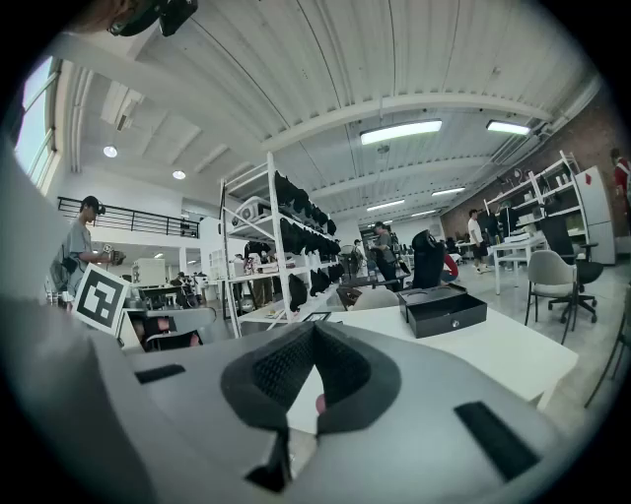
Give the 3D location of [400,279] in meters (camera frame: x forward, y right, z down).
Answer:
(1.986, 1.264, 0.442)

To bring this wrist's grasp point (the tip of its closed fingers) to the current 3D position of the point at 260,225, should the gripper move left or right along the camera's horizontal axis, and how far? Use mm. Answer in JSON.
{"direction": "left", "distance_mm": 423}

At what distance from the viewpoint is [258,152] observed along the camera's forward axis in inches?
70.73

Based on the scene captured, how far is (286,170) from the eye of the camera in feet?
8.52

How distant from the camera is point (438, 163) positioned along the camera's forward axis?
257.6 cm

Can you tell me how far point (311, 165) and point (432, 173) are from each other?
3.18m

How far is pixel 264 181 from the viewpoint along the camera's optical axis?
1241mm

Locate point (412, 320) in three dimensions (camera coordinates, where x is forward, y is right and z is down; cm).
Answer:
(38.5, 30.2, 22.1)

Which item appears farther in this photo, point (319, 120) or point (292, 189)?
point (319, 120)

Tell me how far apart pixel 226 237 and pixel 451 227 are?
19.324 ft

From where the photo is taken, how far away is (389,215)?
4.48 m

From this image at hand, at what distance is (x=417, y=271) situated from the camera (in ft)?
3.99

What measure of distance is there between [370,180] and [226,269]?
333.3 centimetres

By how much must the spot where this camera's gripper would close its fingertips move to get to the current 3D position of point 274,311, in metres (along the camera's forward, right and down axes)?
(0.999, -0.310, 0.443)

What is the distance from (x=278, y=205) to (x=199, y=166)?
2577 mm

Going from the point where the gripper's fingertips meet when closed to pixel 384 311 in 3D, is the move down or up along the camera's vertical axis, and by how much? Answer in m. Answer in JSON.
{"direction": "down", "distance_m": 0.232}

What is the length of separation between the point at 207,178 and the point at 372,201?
14.881ft

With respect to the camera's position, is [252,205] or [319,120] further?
[319,120]

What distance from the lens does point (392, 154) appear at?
7.934 feet

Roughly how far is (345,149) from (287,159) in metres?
1.01

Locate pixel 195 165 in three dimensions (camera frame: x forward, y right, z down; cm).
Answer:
(217.8, -228.1, -159.9)

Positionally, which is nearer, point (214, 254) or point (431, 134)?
point (431, 134)

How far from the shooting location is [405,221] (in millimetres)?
4415

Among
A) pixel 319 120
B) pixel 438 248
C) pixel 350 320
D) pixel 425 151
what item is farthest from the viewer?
pixel 425 151

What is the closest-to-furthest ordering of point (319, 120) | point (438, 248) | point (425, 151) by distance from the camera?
point (438, 248)
point (319, 120)
point (425, 151)

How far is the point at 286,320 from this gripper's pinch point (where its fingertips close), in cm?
98.8

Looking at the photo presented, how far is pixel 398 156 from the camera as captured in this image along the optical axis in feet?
8.12
